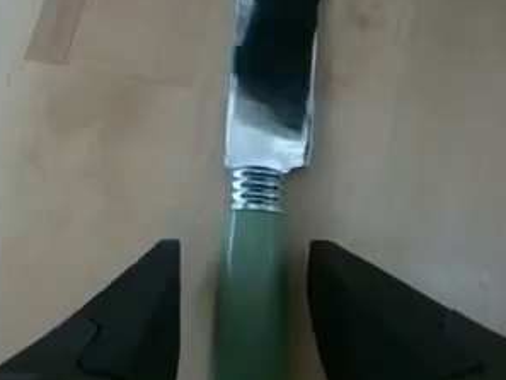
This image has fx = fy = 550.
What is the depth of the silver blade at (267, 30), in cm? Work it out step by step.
Real size ≈ 1.6 cm
Opposite edges: (237, 29), (316, 33)
Size in the image = √((316 - 237)² + (33 - 29)²) = 79 px
Depth = focal length · real size / size in the image = 550 · 1.6 / 79 = 11.1 cm
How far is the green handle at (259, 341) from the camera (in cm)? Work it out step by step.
Real size ≈ 1.3 cm
Opposite edges: (216, 338), (285, 343)
Size in the image = √((285 - 216)² + (343 - 338)²) = 69 px
Depth = focal length · real size / size in the image = 550 · 1.3 / 69 = 10.4 cm
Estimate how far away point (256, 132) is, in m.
0.111
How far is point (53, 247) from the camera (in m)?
0.120
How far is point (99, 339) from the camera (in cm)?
6.5
